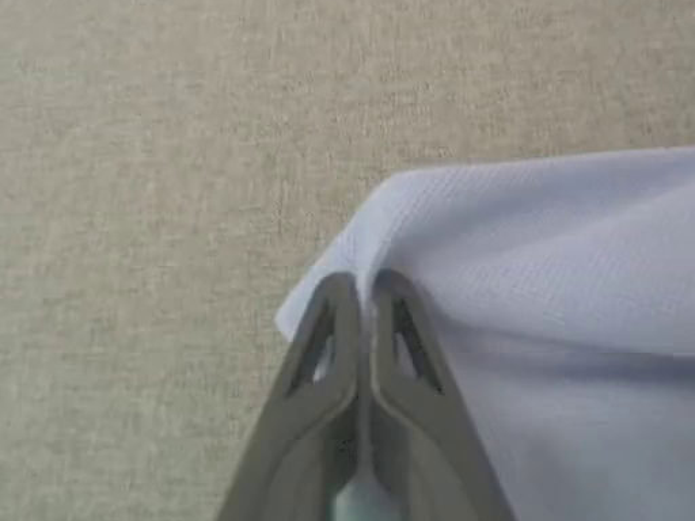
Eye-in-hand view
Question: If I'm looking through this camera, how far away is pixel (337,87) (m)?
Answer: 0.185 m

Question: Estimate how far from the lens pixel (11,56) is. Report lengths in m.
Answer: 0.237 m

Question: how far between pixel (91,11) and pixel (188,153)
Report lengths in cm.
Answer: 8.9 cm

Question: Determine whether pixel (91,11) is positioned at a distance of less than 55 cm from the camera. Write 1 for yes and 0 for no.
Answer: 1

